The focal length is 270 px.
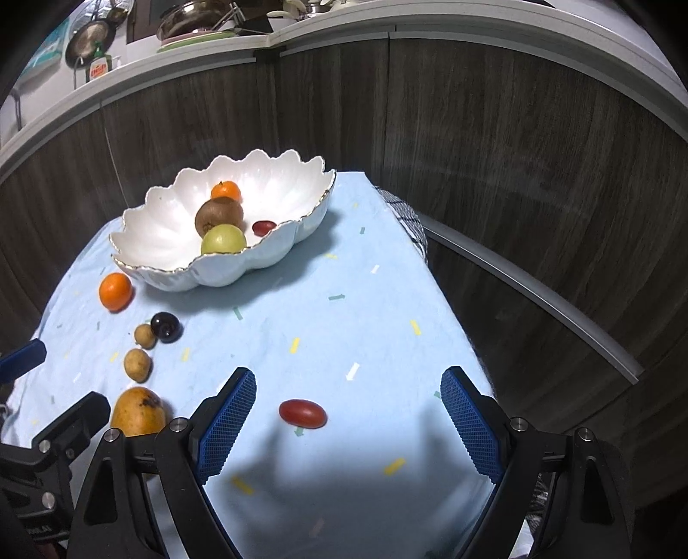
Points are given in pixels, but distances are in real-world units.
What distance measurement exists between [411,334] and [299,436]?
11.1 centimetres

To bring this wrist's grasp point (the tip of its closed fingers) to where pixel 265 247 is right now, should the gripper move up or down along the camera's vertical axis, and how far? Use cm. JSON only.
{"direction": "up", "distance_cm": 7.4}

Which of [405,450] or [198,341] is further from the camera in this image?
[198,341]

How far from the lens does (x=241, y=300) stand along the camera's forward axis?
0.757 feet

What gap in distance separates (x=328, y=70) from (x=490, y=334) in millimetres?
601

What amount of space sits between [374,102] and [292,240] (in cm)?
33.2

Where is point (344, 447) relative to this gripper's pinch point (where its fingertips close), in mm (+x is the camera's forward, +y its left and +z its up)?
(13, 3, -55)

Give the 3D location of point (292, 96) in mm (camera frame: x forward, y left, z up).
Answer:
(493, 131, 477)

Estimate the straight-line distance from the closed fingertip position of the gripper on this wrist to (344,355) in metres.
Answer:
0.061

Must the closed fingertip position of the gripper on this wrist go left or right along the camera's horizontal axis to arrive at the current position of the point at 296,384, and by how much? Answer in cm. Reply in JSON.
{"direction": "left", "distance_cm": 3.6}

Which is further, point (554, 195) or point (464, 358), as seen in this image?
point (554, 195)

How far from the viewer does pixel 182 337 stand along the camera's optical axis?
20.0 cm

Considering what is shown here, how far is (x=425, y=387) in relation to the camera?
0.551 feet

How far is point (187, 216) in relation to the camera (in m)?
0.330

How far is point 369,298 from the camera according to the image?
0.748ft

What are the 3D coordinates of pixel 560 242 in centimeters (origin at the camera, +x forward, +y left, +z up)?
(26.4, -28.5, 7.1)

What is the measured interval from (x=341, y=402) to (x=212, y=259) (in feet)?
0.442

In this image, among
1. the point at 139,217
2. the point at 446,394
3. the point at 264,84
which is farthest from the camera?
the point at 264,84

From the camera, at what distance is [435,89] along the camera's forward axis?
0.278 metres

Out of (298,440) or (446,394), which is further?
(298,440)

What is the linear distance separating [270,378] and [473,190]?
0.356 m

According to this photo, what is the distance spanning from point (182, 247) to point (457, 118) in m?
0.408

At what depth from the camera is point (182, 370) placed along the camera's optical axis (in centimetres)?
17.7

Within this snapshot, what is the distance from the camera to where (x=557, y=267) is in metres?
0.283

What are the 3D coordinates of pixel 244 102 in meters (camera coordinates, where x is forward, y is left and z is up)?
(0.499, 0.258, 0.485)

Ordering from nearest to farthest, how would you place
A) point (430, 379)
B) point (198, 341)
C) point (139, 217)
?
1. point (430, 379)
2. point (198, 341)
3. point (139, 217)

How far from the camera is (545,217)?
0.266 metres
